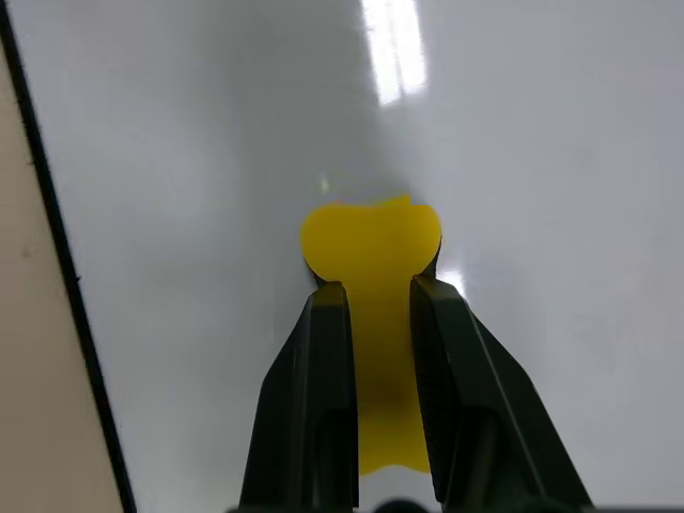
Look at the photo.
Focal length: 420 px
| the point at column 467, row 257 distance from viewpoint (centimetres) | 12.1 |
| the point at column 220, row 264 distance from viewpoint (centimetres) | 11.6 |
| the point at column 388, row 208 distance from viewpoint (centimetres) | 9.8 |
